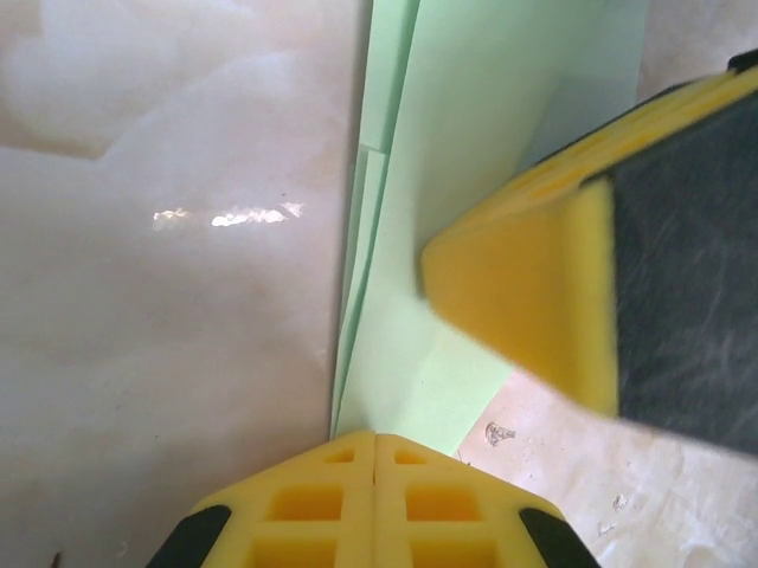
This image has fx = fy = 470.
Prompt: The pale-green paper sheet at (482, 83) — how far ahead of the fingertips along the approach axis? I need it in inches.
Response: 1.5 inches.

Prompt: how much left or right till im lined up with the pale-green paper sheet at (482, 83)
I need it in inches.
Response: Right 0.9 inches.

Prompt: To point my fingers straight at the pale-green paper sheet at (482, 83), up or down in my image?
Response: Up.

